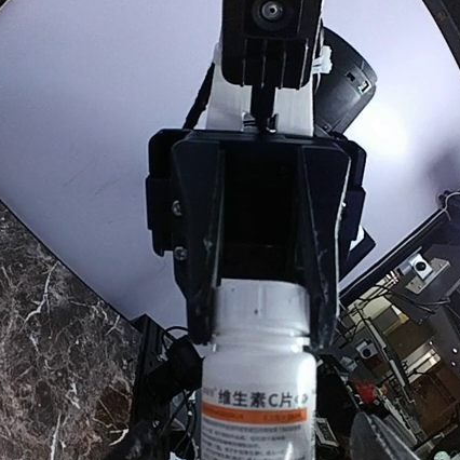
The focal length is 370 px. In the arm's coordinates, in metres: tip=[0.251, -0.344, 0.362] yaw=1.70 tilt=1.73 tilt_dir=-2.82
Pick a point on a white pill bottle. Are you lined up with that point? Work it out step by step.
White pill bottle: at (260, 374)
Spot straight below the gripper: (258, 437)
Error right in the image ≈ -0.015 m
Error up in the image ≈ 0.001 m
Image right, in the arm's axes = (cos(yaw), sin(yaw)) = (cos(1.70), sin(1.70)) = (-0.129, 0.992)
Image up, in the arm's axes = (-sin(yaw), cos(yaw)) = (-0.992, -0.129)
Move = error right * image right + error up * image up = -0.015 * (-0.129, 0.992) + 0.001 * (-0.992, -0.129) = (0.001, -0.015) m
Goal = tip + move = (0.251, -0.344) + (0.001, -0.015) = (0.252, -0.359) m
Length of the move = sqrt(0.001^2 + (-0.015)^2) = 0.015 m
Lined up (within 0.02 m)? 0.015 < 0.02, so yes
